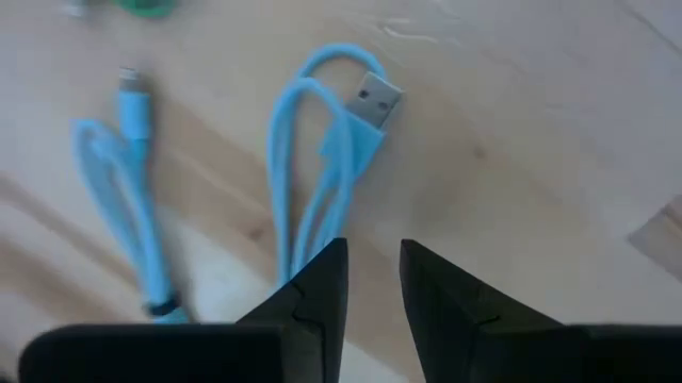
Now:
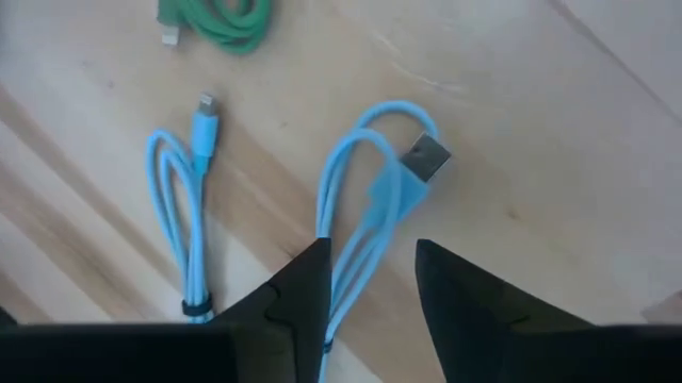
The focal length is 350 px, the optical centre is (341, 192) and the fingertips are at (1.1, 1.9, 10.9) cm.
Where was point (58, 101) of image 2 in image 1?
out of view
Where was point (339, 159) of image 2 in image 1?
[282, 118]
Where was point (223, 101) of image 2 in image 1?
[150, 75]
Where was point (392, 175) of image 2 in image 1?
[340, 126]
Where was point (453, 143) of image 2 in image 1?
[403, 81]
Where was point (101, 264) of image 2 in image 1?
[57, 281]
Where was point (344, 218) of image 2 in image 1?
[300, 184]
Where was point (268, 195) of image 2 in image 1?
[215, 172]
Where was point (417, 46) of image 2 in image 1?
out of view
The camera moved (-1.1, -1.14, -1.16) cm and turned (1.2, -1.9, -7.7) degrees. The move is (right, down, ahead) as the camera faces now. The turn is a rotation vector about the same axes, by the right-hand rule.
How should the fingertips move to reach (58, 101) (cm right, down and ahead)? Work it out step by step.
Match in image 1: out of view, so can't triangulate
Depth ≈ 16.0 cm
Right of the camera ≈ -13.1 cm
Down from the camera ≈ -4.2 cm
From the fingertips = (right, down, depth) - fingertips = (-13.1, -4.2, 16.0) - (1.1, 1.9, 10.9) = (-14.2, -6.1, 5.1) cm
Between the fingers? no
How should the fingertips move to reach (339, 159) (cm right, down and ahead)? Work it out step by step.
Match in image 1: (282, 118)
Lens distortion: small
With the camera's turn undone = (282, 118) rotated by (-1.2, 1.9, 7.7) degrees = (304, 120)
Shift in y = 120 - 159 = -39 px
Pixels from centre = 120 - 192 = -72 px
Depth = (focal length · move down - pixels from centre · move ahead) / shift = (350 · (-1.14) - (-72) · (-1.16)) / (-39) = (-399 - 83.52) / (-39) = -482.52 / (-39) = 12.4 cm
Right of the camera = (x - centre x) · depth / focal length = (339 - 341) · 12.4 / 350 = -0.1 cm
Down from the camera = (y - centre y) · depth / focal length = (159 - 192) · 12.4 / 350 = -1.2 cm
From the fingertips = (right, down, depth) - fingertips = (-0.1, -1.2, 12.4) - (1.1, 1.9, 10.9) = (-1.2, -3.1, 1.5) cm
Between the fingers? no
